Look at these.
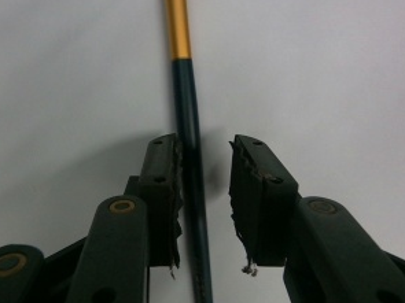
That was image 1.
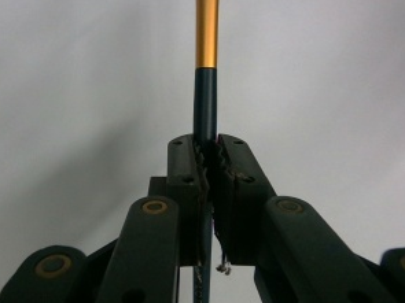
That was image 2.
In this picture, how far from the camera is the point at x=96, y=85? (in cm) 13.7 cm
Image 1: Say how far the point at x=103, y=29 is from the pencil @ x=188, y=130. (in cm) 4.7 cm
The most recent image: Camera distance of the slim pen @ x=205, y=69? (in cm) 8.7 cm
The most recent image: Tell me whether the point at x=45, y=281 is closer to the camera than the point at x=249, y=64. Yes
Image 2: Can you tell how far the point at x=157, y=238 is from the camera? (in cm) 5.9 cm
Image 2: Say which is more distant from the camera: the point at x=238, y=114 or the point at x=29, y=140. The point at x=238, y=114
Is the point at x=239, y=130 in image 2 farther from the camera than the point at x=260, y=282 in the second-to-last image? Yes
